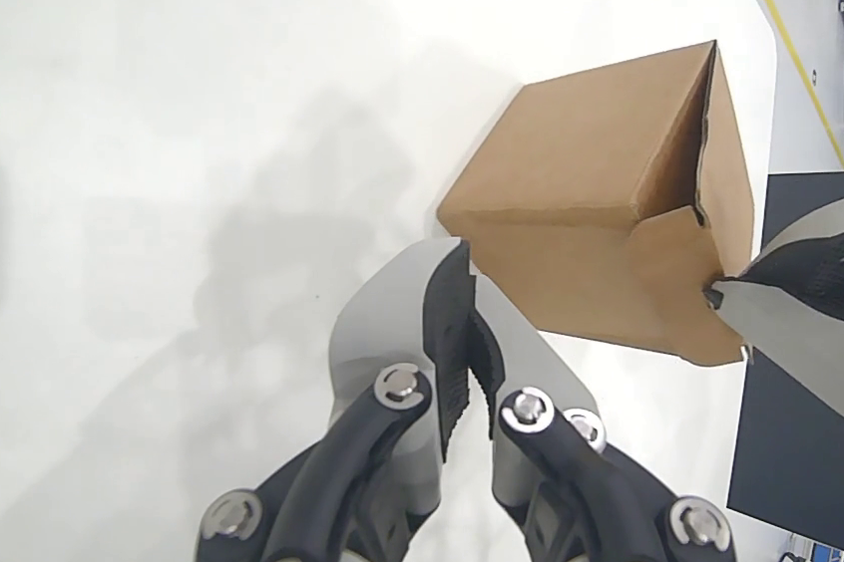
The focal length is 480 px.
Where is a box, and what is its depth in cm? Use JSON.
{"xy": [602, 202], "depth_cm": 13.5}
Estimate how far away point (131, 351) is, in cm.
11.3
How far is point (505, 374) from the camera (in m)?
0.10
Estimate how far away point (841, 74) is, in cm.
491.2
